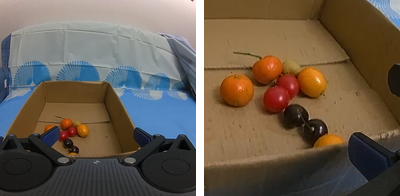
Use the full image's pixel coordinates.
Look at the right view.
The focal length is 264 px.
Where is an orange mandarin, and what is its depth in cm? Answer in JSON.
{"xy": [237, 90], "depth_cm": 30.2}
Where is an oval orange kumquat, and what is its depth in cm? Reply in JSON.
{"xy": [312, 82], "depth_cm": 33.6}
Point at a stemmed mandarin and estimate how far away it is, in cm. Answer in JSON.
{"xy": [267, 68], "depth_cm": 34.0}
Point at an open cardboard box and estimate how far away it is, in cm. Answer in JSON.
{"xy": [360, 32], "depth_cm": 39.9}
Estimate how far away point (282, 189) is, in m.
0.176
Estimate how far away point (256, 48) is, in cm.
41.0
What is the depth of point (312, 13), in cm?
50.1
